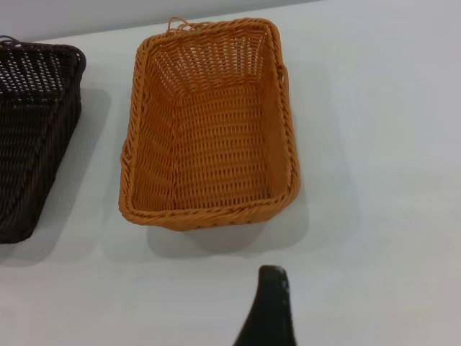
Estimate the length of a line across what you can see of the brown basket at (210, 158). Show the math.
Real size ≈ 19.7 cm
Edges: (129, 124), (292, 124)
Apparent size = 292 - 129 = 163 px
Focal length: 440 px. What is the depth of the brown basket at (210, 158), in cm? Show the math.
Depth = focal length × real size / apparent size = 440 × 19.7 / 163 = 53.2 cm
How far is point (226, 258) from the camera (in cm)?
51.2
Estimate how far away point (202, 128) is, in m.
0.62
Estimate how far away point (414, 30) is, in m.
0.66
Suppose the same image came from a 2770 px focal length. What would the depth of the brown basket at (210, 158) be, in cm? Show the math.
Depth = focal length × real size / apparent size = 2770 × 19.7 / 163 = 334.8 cm
